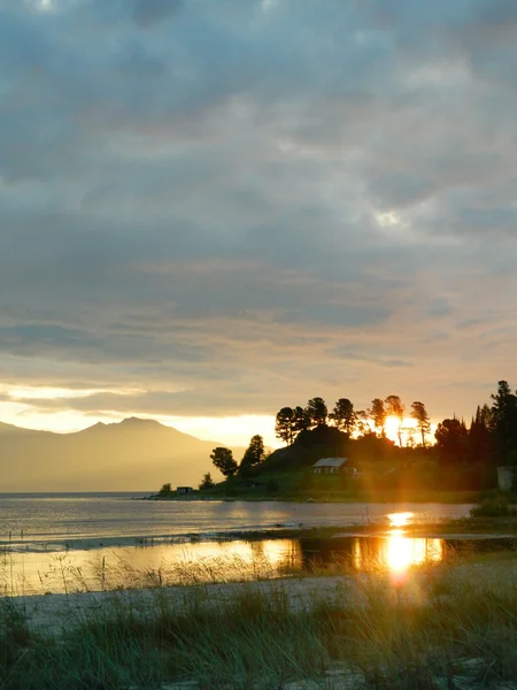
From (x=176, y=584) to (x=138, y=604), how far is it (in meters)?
6.62

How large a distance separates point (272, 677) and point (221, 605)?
4.92 meters

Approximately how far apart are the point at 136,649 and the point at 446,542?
127 feet

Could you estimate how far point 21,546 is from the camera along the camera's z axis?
44.8 meters

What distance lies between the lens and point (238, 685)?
8312mm

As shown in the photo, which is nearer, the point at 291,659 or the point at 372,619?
the point at 291,659

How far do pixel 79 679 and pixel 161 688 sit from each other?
3.18ft

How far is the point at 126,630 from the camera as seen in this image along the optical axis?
36.9 feet

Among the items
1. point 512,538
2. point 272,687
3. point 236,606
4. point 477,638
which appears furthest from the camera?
point 512,538

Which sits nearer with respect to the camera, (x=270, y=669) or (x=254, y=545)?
(x=270, y=669)

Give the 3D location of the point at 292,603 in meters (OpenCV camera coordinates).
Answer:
(0.76, 5.79, 16.56)

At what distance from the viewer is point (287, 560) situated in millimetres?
33531

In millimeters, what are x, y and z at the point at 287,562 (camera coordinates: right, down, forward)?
(1222, 9082, 30781)

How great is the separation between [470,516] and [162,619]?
66144 mm

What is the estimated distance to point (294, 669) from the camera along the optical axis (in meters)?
9.06

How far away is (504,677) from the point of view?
28.3 feet

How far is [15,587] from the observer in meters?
25.1

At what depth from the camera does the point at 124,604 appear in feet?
44.0

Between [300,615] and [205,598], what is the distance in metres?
2.20

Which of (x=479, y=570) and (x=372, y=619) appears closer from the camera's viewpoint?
(x=372, y=619)

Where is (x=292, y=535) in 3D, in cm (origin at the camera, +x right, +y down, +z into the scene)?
(252, 1412, 5478)

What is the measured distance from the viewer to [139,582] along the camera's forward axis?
2342 cm

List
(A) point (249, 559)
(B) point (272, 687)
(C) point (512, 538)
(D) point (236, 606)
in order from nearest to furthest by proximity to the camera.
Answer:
(B) point (272, 687) < (D) point (236, 606) < (A) point (249, 559) < (C) point (512, 538)
